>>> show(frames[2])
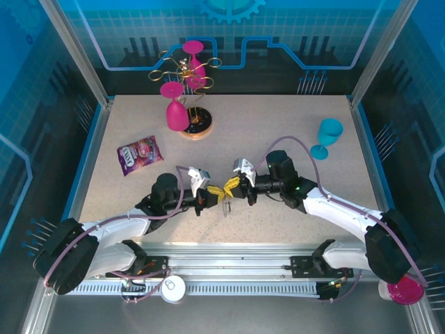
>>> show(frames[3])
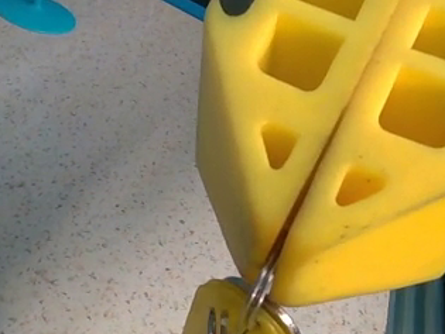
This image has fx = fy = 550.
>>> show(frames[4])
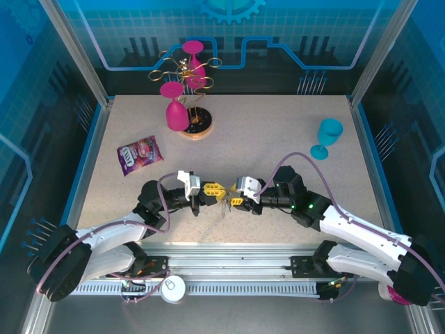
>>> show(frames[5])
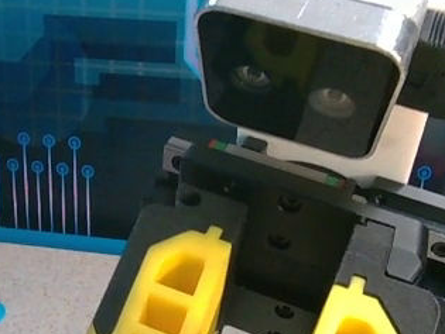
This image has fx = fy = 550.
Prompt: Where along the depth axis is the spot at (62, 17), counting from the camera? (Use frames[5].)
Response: 713mm

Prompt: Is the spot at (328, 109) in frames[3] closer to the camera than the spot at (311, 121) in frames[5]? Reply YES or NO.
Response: YES

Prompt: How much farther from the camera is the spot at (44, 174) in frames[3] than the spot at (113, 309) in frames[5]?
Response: 218mm

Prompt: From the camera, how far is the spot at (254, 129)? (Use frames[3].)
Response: 75mm

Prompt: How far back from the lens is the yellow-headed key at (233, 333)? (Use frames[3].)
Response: 96mm

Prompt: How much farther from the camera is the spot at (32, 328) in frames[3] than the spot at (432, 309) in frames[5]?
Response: 128mm

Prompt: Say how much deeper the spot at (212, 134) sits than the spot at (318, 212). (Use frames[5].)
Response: 579mm

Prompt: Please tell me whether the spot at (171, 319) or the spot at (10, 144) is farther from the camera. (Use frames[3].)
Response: the spot at (10, 144)

